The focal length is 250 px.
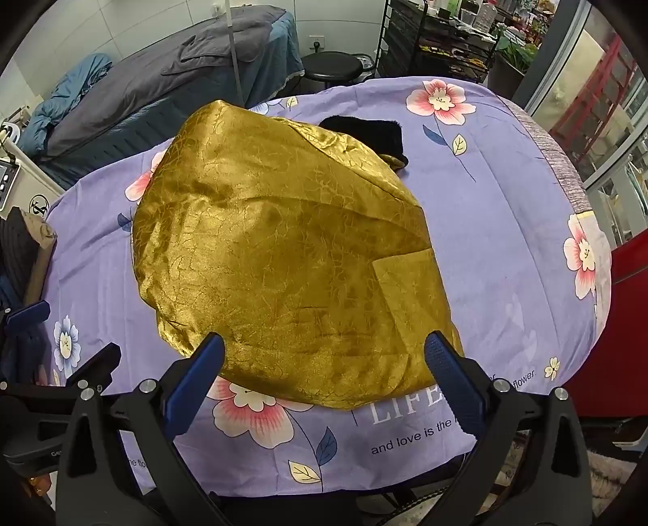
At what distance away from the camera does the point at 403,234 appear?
28.6 cm

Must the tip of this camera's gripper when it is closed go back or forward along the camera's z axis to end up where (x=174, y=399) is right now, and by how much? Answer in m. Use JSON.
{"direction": "back", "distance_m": 0.061}

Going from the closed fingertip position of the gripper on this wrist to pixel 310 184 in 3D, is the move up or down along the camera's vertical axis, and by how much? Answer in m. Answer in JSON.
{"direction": "up", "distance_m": 0.111}

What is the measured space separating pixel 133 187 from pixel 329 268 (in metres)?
0.489

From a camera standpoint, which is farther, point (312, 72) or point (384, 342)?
point (312, 72)

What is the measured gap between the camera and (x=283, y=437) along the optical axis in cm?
26.4

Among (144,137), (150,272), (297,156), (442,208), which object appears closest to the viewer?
(150,272)

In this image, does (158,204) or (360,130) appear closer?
(158,204)

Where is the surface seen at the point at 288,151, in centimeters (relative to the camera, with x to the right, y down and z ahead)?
(-3.3, -11.3, 23.5)

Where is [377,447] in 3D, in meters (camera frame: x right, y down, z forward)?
(0.073, 0.243, 0.255)

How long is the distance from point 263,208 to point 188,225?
0.068m

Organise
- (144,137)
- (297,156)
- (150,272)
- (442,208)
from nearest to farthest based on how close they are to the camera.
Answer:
(150,272)
(297,156)
(442,208)
(144,137)

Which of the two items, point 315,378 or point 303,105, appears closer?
point 315,378

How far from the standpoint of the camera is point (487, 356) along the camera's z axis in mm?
284

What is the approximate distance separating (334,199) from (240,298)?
0.424ft

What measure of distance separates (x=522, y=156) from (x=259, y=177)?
0.490 m

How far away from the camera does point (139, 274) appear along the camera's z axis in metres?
0.182

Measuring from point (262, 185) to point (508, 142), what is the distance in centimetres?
48.7

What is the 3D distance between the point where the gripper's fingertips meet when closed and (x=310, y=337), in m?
0.090

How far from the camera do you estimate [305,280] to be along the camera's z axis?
0.720 ft

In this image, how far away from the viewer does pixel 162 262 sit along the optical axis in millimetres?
185

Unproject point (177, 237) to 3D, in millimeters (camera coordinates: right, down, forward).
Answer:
(-126, -22, 191)

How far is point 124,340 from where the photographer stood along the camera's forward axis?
0.304 meters

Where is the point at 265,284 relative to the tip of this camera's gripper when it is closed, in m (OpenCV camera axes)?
(-0.048, -0.019, 0.073)

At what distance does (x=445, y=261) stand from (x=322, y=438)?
30.1 centimetres

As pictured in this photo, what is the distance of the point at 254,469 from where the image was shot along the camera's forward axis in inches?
9.68

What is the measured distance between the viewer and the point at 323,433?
26.6cm
